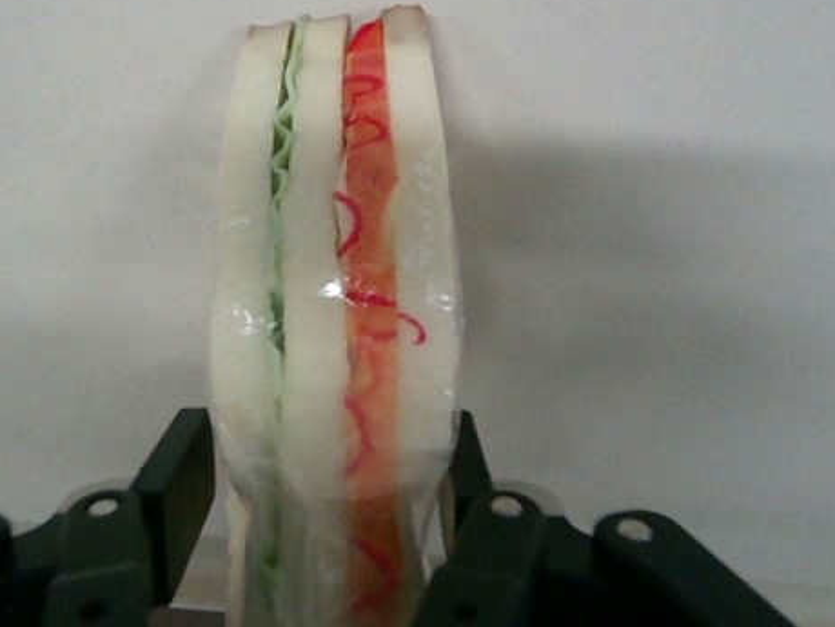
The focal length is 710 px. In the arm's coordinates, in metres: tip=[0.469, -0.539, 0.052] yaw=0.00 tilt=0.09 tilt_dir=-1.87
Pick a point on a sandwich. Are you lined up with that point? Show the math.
Sandwich: at (338, 280)
Spot straight below the gripper: (328, 440)
Gap right in the picture ≈ 0.005 m
Gap up in the picture ≈ 0.049 m
Picture right, in the arm's axes = (cos(yaw), sin(yaw)) = (cos(0.00), sin(0.00)) = (1.000, 0.000)
Picture up, in the arm's axes = (-sin(yaw), cos(yaw)) = (0.000, 1.000)
Move = gap right × picture right + gap up × picture up = 0.005 × (1.000, 0.000) + 0.049 × (0.000, 1.000) = (0.005, 0.049) m
Goal = tip + move = (0.469, -0.539) + (0.005, 0.049) = (0.474, -0.490) m
Distance to move = √(0.005² + 0.049²) = 0.049 m
Lined up (within 0.02 m)? 0.049 ≥ 0.02, so no
